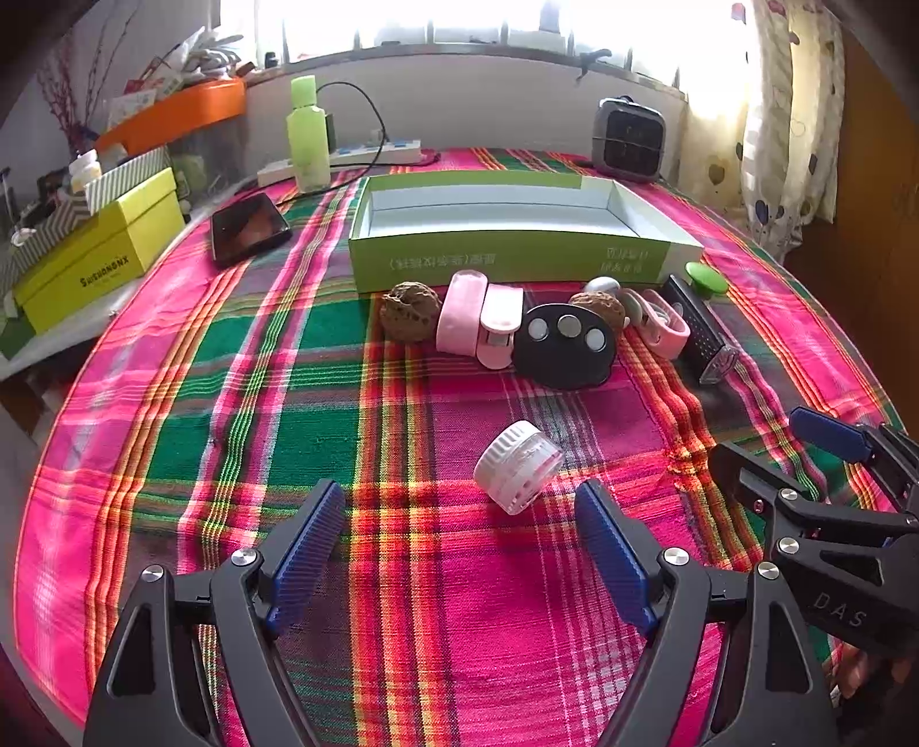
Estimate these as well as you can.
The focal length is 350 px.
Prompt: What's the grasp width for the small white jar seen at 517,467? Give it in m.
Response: 0.026 m

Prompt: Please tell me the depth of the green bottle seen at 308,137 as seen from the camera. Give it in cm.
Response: 30.9 cm

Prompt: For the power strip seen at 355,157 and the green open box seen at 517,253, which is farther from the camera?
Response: The power strip

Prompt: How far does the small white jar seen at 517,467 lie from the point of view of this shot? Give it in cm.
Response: 10.2 cm

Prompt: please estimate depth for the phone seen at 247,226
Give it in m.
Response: 0.268 m

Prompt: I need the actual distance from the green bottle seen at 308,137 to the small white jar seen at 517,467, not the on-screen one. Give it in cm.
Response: 42.8 cm

